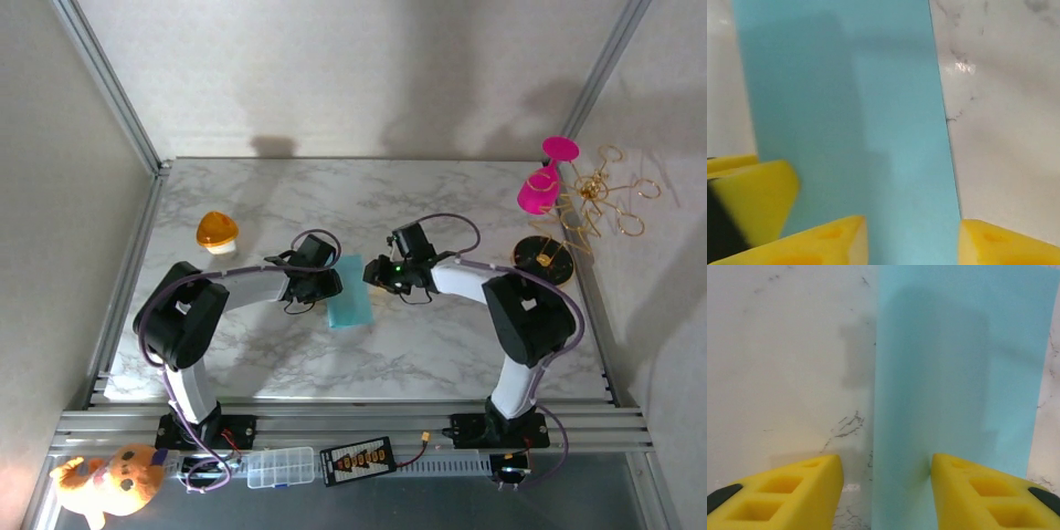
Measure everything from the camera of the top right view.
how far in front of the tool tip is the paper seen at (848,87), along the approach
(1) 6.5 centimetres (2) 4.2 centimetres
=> (1) 6.5 centimetres
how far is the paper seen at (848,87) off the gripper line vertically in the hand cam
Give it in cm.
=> up by 1.5 centimetres
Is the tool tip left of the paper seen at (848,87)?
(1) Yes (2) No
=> (2) No
